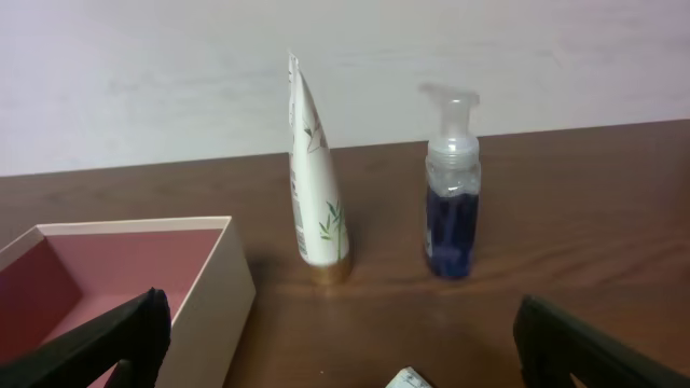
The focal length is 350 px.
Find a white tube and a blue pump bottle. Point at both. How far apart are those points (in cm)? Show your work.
White tube: pixel (314, 177), depth ≈ 28.8 cm
Blue pump bottle: pixel (449, 189), depth ≈ 28.4 cm
Gap in the image plane ≈ 11.0 cm
Depth gap = 28.8 - 28.4 = 0.4 cm
Distance = sqrt(gap in the image plane^2 + depth gap^2) = sqrt(11.0^2 + 0.4^2) = 11.0 cm
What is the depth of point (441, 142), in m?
0.283
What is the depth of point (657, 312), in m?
0.277
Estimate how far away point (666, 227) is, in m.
0.359
